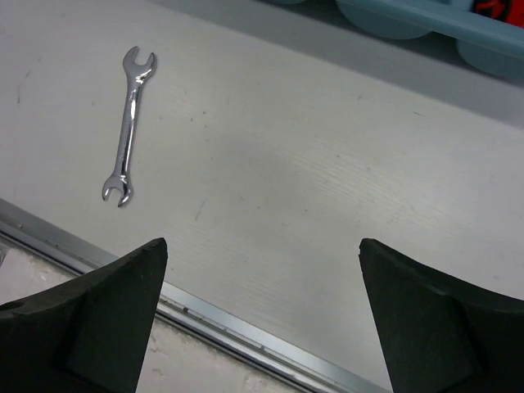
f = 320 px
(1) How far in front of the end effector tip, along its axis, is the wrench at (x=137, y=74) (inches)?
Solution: 10.5 in
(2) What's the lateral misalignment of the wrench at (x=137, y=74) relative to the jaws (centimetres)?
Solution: 14.2 cm left
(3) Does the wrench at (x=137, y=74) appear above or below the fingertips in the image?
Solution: above
